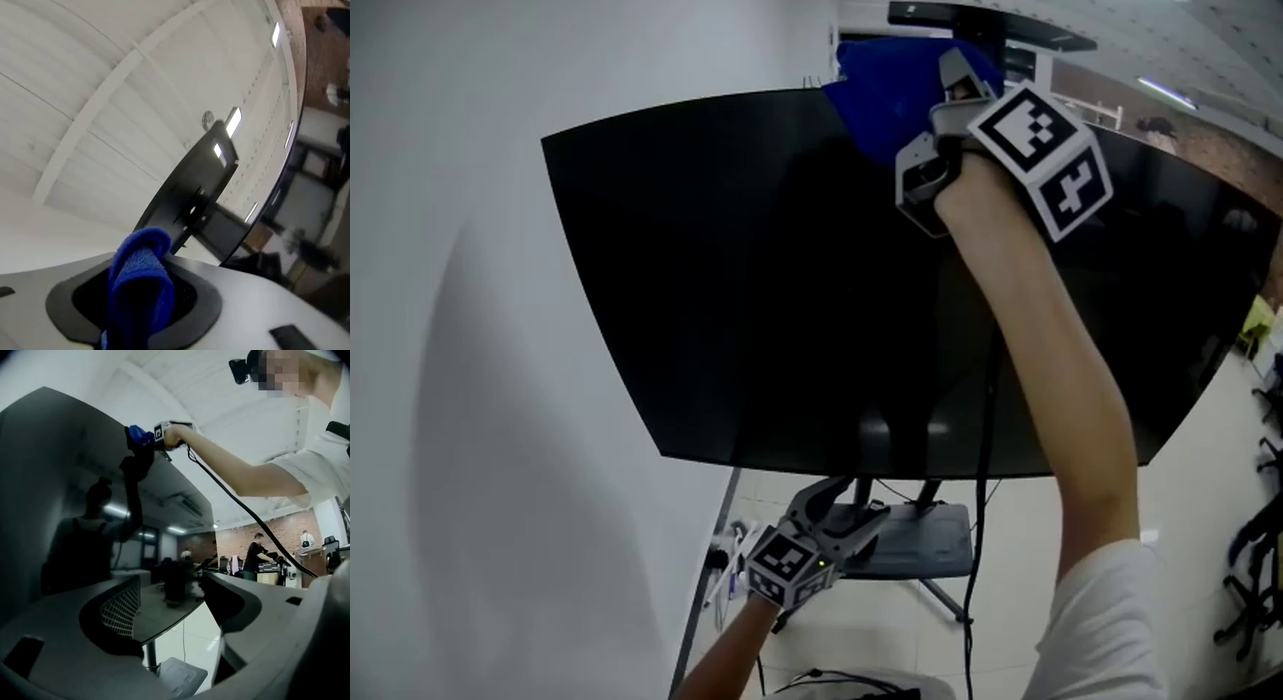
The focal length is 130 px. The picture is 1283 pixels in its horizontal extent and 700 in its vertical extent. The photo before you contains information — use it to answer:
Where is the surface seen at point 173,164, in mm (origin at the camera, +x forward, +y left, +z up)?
(1676, 20, 132)

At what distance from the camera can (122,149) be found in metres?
1.187

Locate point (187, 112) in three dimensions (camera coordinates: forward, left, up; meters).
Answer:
(1.470, -0.160, 0.703)

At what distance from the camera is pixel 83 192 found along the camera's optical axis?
1.090 m

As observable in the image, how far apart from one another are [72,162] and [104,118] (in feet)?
1.573

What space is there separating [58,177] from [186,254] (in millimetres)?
2290

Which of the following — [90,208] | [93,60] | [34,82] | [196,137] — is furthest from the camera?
[196,137]

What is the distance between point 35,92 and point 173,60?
48.77 inches

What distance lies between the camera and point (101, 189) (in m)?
1.202

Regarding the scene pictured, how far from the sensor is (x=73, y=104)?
0.766 m

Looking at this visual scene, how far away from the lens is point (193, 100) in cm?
145.4

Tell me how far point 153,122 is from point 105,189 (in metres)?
0.836

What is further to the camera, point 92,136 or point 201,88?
point 201,88

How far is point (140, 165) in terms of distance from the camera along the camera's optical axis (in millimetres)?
1385

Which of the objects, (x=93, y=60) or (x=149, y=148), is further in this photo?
(x=149, y=148)

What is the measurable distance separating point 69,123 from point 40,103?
0.284m

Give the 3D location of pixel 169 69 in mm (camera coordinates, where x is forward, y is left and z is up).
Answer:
(1130, -1, 1017)

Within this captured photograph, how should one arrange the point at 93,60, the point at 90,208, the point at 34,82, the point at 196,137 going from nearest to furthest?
the point at 34,82
the point at 93,60
the point at 90,208
the point at 196,137

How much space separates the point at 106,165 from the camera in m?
1.147

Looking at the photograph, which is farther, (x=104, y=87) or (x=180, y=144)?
(x=180, y=144)

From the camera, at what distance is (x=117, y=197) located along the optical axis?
53.73 inches

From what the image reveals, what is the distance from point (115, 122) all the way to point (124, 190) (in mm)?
731

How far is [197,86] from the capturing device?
141.3 cm
